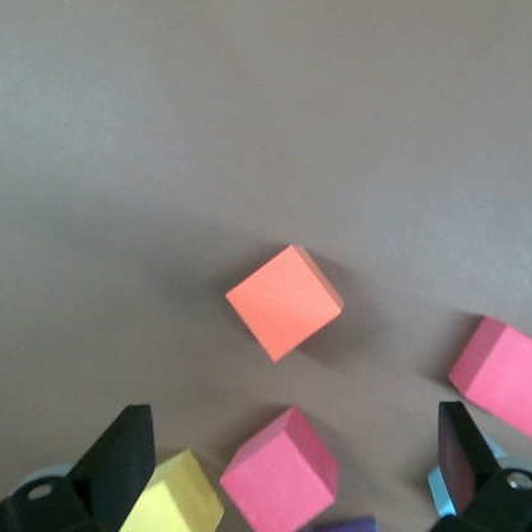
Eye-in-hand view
<question>In a horizontally flipped copy of this image, which side of the pink block near (508, 374) would the orange block near (288, 299) be on, left or right?</question>
<answer>right</answer>
<question>To shift a zoomed-in viewing window from the orange block near (288, 299) over to the pink block near (508, 374), would the window move left or right?</question>
<answer>right</answer>
<question>With y measured downward from the top of the image, whose center has the higher y number, the yellow block near (179, 501) or the pink block near (508, 374)?</question>
<answer>the yellow block</answer>
